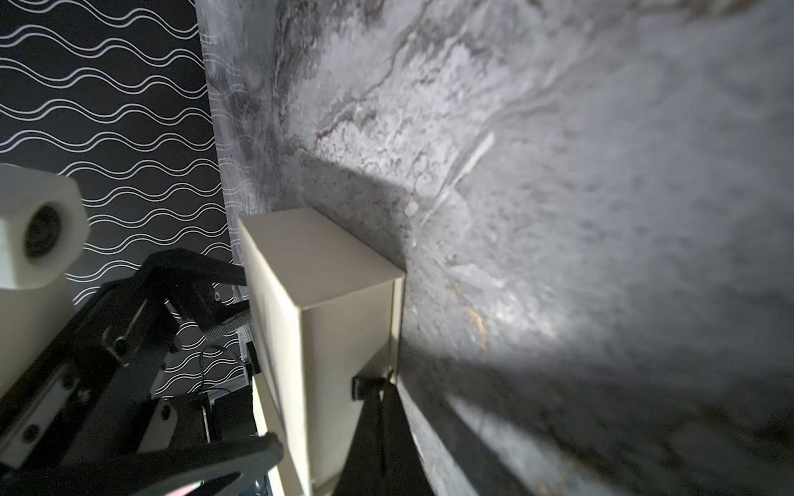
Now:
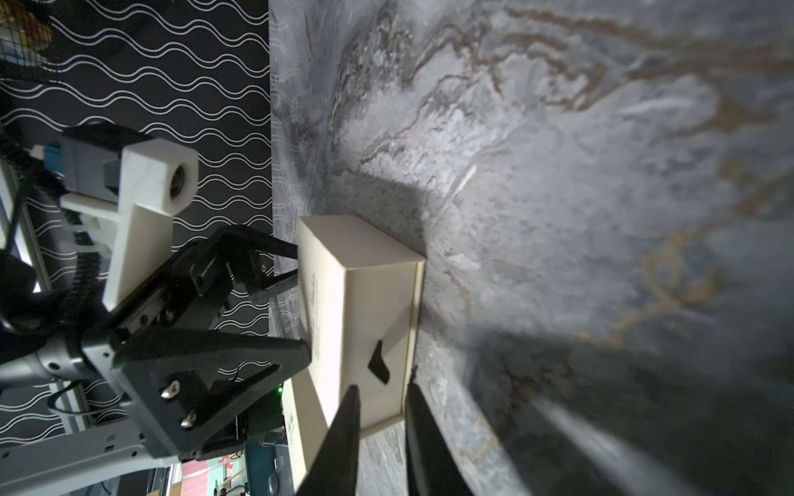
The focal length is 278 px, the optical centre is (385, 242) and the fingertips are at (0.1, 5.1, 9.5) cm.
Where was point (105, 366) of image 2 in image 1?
out of view
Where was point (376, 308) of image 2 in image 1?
[347, 342]
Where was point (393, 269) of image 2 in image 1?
[362, 294]
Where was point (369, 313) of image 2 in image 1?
[337, 351]
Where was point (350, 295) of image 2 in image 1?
[309, 339]
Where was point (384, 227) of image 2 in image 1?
[354, 223]
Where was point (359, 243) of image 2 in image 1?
[318, 256]
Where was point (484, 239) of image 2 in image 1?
[510, 246]
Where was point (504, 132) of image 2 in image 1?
[547, 76]
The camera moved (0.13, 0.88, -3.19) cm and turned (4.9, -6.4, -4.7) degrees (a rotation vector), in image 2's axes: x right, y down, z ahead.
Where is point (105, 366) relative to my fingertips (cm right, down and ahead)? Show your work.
In image 1: out of view, so can't triangulate
Depth by eye ≈ 13.3 cm
Right of the camera ≈ -13.4 cm
Down from the camera ≈ 5.6 cm
From the fingertips = (right, down, depth) - fingertips = (-13.4, 5.6, 13.3) - (0.1, 5.1, 9.5) = (-13.5, 0.5, 3.8) cm
If I closed now, would that point be between the fingertips? no
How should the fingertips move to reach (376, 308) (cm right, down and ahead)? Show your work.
In image 1: (347, 342)
Lens distortion: small
Without the rotation = (347, 342) rotated by (-4.9, 6.4, 4.7) degrees = (368, 366)
Parallax in y = 366 - 308 = 58 px
Pixels from centre = 366 - 242 = 124 px
Depth = (focal length × move down - pixels from centre × move ahead) / parallax = (278 × 0.88 - 124 × (-3.19)) / 58 = (244.64 - (-395.56)) / 58 = 640.2 / 58 = 11.0 cm
Right of the camera ≈ -0.3 cm
Down from the camera ≈ 2.4 cm
From the fingertips = (right, down, depth) - fingertips = (-0.3, 2.4, 11.0) - (0.1, 5.1, 9.5) = (-0.4, -2.7, 1.5) cm
If I closed now, would that point be between the fingertips? no
